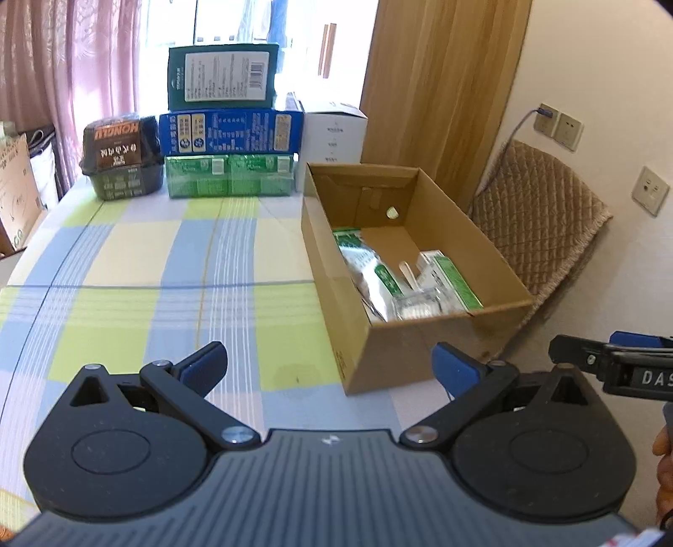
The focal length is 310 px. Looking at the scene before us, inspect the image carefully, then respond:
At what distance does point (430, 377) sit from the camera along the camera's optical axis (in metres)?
0.360

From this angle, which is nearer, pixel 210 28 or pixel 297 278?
pixel 297 278

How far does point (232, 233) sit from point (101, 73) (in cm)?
138.9

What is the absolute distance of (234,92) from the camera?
48.3 cm

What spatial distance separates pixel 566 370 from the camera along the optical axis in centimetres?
7.4

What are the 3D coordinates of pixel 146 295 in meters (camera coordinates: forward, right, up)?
(0.404, -0.269, -0.038)

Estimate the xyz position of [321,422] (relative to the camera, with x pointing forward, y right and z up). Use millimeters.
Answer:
(311, -9, -164)

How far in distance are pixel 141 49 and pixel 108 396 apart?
164.7 cm

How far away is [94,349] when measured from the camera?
31.7 centimetres

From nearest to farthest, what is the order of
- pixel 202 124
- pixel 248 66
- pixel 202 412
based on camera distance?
pixel 202 412 → pixel 248 66 → pixel 202 124

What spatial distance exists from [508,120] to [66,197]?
1.283 meters

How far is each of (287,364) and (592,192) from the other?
761 millimetres

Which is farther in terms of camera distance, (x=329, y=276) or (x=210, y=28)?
(x=210, y=28)

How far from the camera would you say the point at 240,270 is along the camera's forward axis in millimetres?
470

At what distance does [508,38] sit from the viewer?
0.639m

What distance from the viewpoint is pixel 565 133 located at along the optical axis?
0.615 meters

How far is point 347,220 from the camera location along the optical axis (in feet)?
1.903

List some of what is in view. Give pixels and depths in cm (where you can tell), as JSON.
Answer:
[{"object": "dark tub", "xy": [122, 158], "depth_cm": 49.9}, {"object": "checked tablecloth", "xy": [168, 269], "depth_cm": 44.8}, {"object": "open cardboard box", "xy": [399, 352], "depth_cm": 29.3}, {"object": "green pack", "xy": [229, 175], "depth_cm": 58.2}, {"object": "white box", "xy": [334, 137], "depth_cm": 59.9}, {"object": "small clear packet", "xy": [416, 305]}]
